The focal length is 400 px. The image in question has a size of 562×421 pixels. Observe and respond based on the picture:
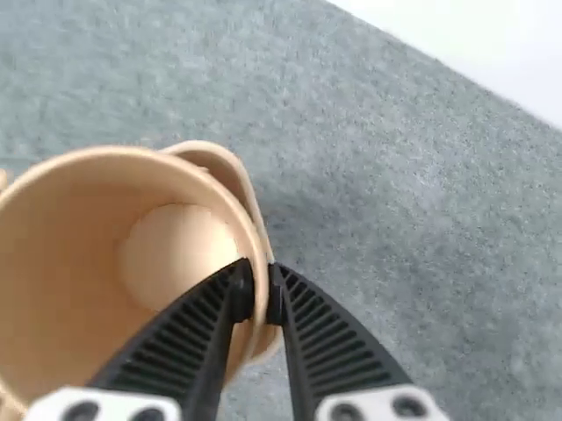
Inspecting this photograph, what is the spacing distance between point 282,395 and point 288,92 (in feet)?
0.744

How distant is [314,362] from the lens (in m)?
0.087

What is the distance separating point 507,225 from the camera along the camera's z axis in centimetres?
31.1

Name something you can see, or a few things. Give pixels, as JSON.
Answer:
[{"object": "top paper cup", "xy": [97, 262]}]

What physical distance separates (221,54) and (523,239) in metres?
0.281

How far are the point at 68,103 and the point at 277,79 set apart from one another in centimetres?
16.4

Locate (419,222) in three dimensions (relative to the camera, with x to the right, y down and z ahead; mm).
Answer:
(109, 13, 306)

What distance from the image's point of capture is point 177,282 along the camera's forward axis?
194 mm

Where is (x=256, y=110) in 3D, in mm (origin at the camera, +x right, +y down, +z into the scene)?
(-16, -76, 320)

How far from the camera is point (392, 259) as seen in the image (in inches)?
11.73

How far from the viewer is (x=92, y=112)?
0.307 m

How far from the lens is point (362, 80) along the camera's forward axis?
33.3cm

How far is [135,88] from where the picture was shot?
1.035 ft

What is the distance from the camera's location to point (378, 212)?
0.305 meters

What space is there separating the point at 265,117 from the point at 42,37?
0.620ft
